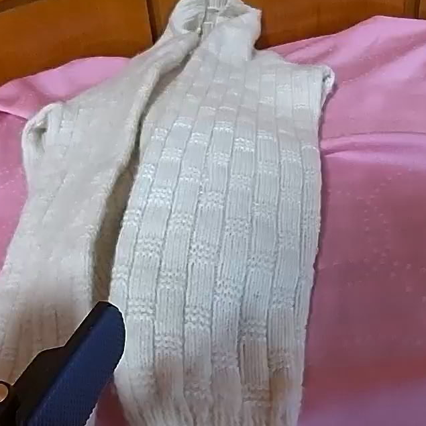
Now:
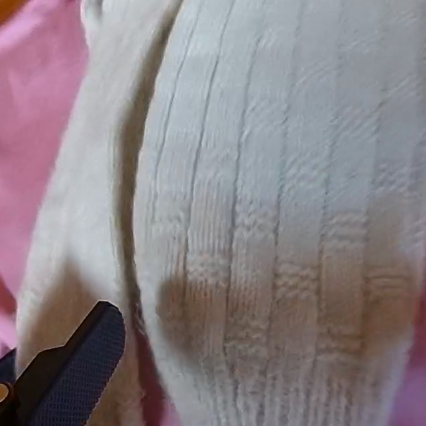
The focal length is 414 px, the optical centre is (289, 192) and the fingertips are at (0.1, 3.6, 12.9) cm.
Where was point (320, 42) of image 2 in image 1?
[240, 207]
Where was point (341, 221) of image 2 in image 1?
[251, 324]
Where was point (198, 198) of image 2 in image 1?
[160, 301]
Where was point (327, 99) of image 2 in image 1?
[243, 247]
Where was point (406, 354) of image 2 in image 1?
[300, 403]
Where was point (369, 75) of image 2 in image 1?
[269, 233]
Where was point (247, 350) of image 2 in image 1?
[199, 396]
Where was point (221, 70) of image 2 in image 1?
[173, 218]
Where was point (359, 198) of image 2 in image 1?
[261, 310]
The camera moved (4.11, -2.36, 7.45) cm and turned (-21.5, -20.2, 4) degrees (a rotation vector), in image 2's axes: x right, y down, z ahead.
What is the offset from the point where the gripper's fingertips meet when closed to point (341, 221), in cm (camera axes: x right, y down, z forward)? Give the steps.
In image 1: (251, 324)
Lens distortion: small
Without the rotation = (251, 324) rotated by (21.5, 20.2, -4) degrees = (403, 162)
Shift in x = 403 − 341 = 62 px
Pixels from centre = 403 − 289 = 114 px
Depth = (focal length × move right − pixels from centre × move ahead) ÷ shift = (414 × 4.11 − 114 × 7.45) ÷ 62 = (1701.54 − 849.3) ÷ 62 = 852.24 ÷ 62 = 13.7 cm
Right of the camera = (x − centre x) × depth ÷ focal length = (341 − 289) × 13.7 ÷ 414 = 1.7 cm
Down from the camera = (y − centre y) × depth ÷ focal length = (221 − 192) × 13.7 ÷ 414 = 1.0 cm
From the fingertips = (right, down, depth) − fingertips = (1.7, 1.0, 13.7) − (0.1, 3.6, 12.9) = (1.6, -2.6, 0.8) cm
Would the fingertips close on that exact spot? no
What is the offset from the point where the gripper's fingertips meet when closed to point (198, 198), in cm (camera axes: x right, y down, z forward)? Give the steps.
In image 1: (160, 301)
Lens distortion: large, but it mostly cancels out here
Without the rotation = (160, 301) rotated by (21.5, 20.2, -4) degrees = (315, 143)
Shift in x = 315 − 198 = 117 px
Pixels from centre = 315 − 289 = 26 px
Depth = (focal length × move right − pixels from centre × move ahead) ÷ shift = (414 × 4.11 − 26 × 7.45) ÷ 117 = (1701.54 − 193.7) ÷ 117 = 1507.84 ÷ 117 = 12.9 cm
Right of the camera = (x − centre x) × depth ÷ focal length = (198 − 289) × 12.9 ÷ 414 = -2.8 cm
Down from the camera = (y − centre y) × depth ÷ focal length = (198 − 192) × 12.9 ÷ 414 = 0.2 cm
From the fingertips = (right, down, depth) − fingertips = (-2.8, 0.2, 12.9) − (0.1, 3.6, 12.9) = (-2.9, -3.4, 0.0) cm
Would the fingertips close on that exact spot? no
